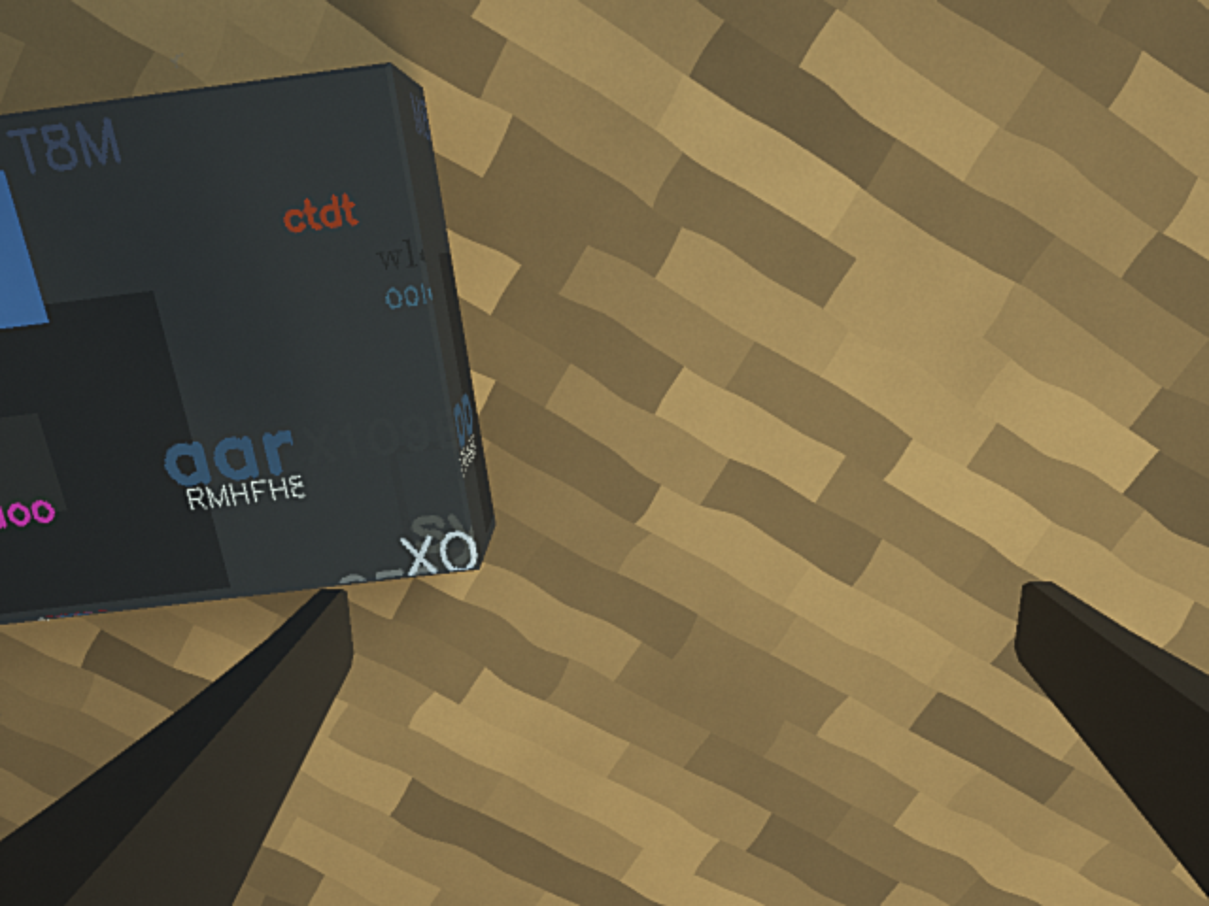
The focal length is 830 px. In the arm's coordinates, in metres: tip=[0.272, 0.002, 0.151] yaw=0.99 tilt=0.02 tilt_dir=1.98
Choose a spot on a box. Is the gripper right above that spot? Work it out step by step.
Box: at (231, 348)
Going straight down, the gripper lands at: (660, 507)
Offset right in the image ~ -0.073 m
Offset up in the image ~ 0.039 m
Image right, in the arm's axes = (cos(yaw), sin(yaw)) = (cos(0.99), sin(0.99)) = (0.549, 0.836)
Image up, in the arm's axes = (-sin(yaw), cos(yaw)) = (-0.836, 0.549)
Move = offset right * image right + offset up * image up = -0.073 * (0.549, 0.836) + 0.039 * (-0.836, 0.549) = (-0.073, -0.040) m
New position = tip + move = (0.272, 0.002) + (-0.073, -0.040) = (0.199, -0.038) m
Distance to move = sqrt((-0.073)**2 + (-0.040)**2) = 0.083 m
Lined up (within 0.02 m)? 0.083 >= 0.02, so no
